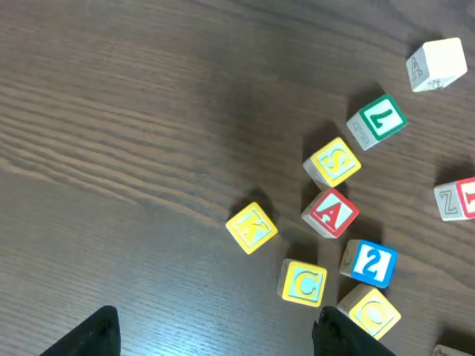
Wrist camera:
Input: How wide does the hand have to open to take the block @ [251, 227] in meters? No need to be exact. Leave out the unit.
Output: 0.03
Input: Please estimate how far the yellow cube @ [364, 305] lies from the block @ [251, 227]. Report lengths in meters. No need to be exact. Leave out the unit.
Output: 0.10
